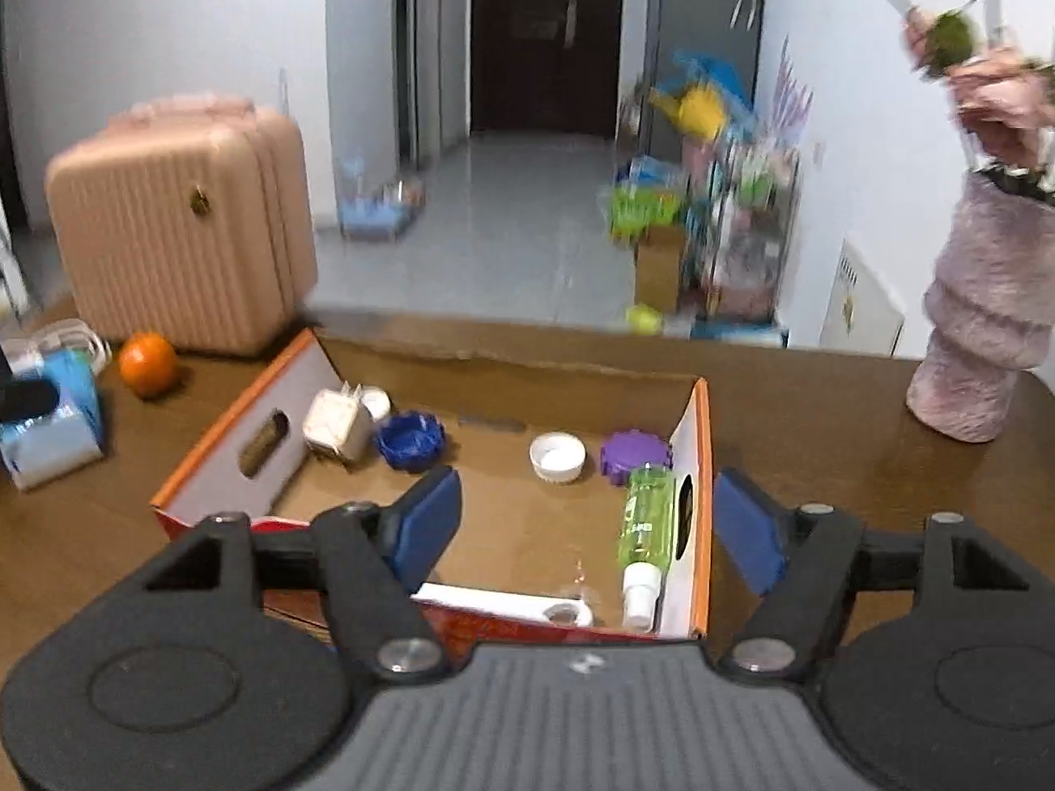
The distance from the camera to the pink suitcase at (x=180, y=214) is 0.470 m.
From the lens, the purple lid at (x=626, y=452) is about 0.453 m away.
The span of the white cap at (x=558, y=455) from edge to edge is 0.042 m.
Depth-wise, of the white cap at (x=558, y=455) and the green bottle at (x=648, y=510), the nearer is the green bottle.
